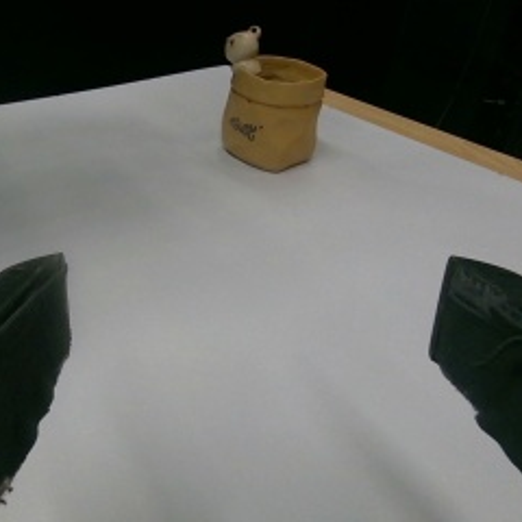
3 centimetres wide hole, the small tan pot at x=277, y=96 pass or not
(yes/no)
No
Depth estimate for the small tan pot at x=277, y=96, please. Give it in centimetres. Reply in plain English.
The z-distance from the camera to the small tan pot at x=277, y=96 is 36.5 centimetres.
